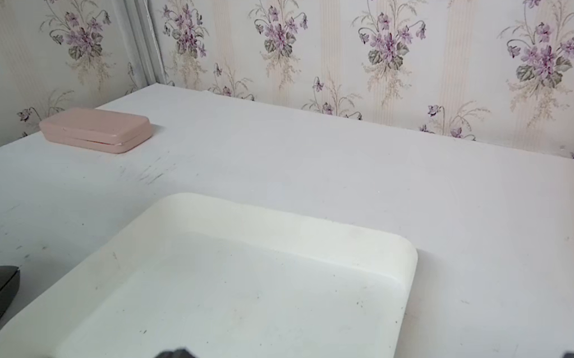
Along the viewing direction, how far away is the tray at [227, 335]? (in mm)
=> 324mm
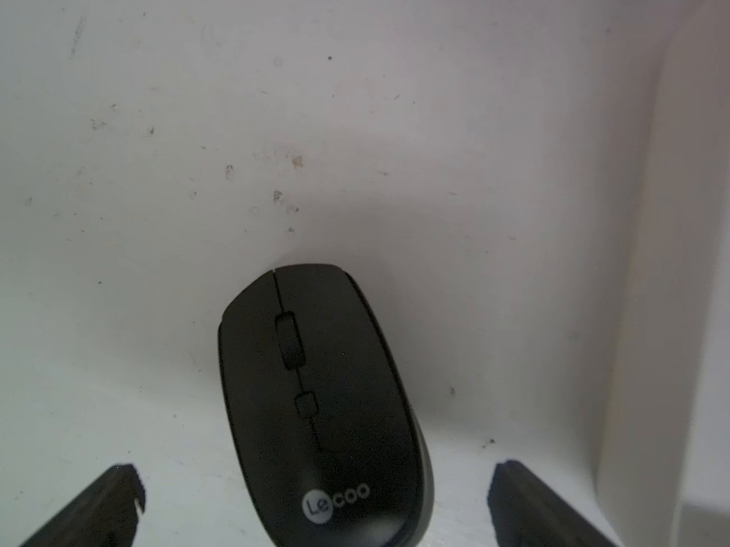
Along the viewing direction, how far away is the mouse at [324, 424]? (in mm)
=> 118mm
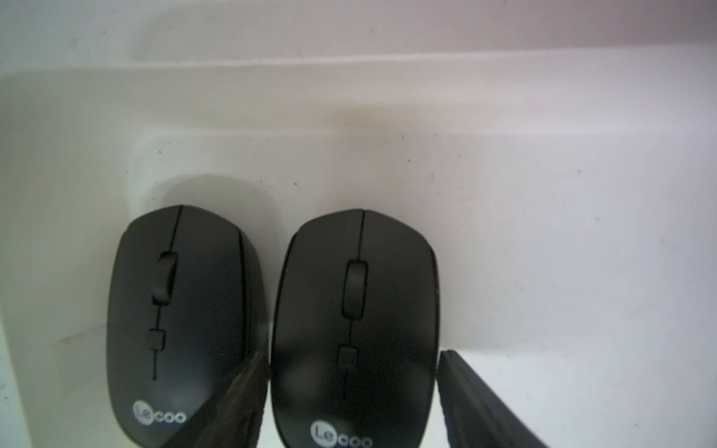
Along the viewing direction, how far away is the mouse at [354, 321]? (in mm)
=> 82mm
